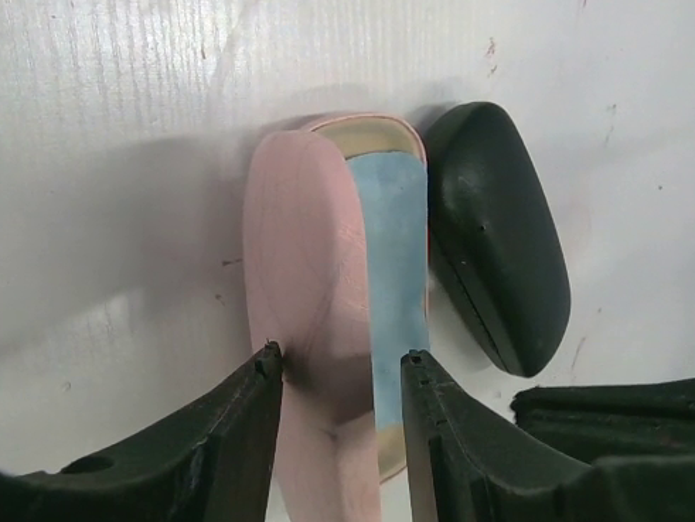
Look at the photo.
<question>Which of the surface at (x=404, y=347) and the surface at (x=44, y=235) is the camera farther from?</question>
<answer>surface at (x=404, y=347)</answer>
<question>the depth at the surface at (x=31, y=12)? I need it in cm. Leave out the unit.</question>
<answer>14</answer>
<question>Which is nearer in depth, the surface at (x=263, y=160) or the surface at (x=429, y=454)?</question>
<answer>surface at (x=429, y=454)</answer>
<question>What's the range from the camera to the surface at (x=269, y=20)? I need it in cm. Leave out the unit.</question>
<answer>18</answer>
<question>What's the as-the-crow-flies distance from the surface at (x=269, y=20) to the surface at (x=404, y=347)? I need it in cm. Leave out the unit.</question>
<answer>13</answer>
<question>Depth reading at the surface at (x=460, y=280)? I need it in cm. Leave out the unit.</question>
<answer>25</answer>
